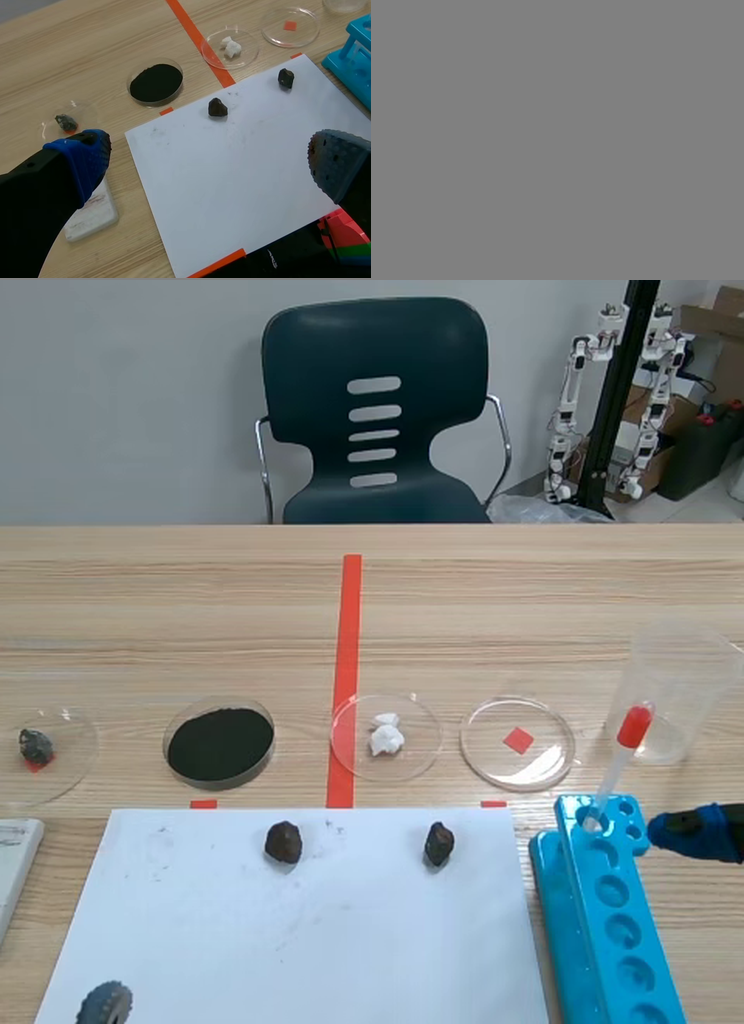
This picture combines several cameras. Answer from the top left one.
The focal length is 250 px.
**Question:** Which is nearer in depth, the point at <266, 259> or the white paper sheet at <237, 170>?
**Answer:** The point at <266, 259>.

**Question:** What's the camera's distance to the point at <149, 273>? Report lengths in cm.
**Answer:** Approximately 26.4 centimetres.

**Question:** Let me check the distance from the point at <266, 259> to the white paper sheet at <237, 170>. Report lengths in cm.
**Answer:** Approximately 10.4 centimetres.

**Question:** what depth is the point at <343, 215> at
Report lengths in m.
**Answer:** Approximately 0.230 metres.

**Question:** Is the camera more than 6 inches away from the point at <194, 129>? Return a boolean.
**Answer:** True

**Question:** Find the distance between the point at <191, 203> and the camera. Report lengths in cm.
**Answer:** Approximately 29.3 centimetres.

